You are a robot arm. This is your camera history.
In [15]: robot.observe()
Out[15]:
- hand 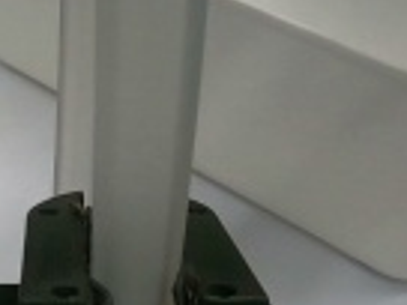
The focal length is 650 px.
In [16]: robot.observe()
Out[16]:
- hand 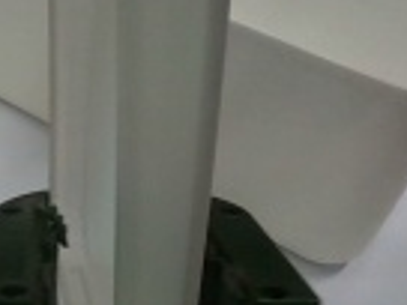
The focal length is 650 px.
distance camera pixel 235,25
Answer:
23.8 cm
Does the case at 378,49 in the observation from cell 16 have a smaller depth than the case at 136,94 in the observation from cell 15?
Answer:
no
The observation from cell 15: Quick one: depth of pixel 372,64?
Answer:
24.5 cm
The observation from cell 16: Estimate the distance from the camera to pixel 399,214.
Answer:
32.3 cm
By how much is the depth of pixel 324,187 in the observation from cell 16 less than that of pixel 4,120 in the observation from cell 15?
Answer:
8.0 cm
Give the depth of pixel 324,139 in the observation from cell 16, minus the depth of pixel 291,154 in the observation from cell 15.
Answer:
-4.2 cm
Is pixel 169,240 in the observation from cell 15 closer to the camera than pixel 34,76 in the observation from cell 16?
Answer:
yes
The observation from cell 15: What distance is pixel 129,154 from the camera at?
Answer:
7.4 cm
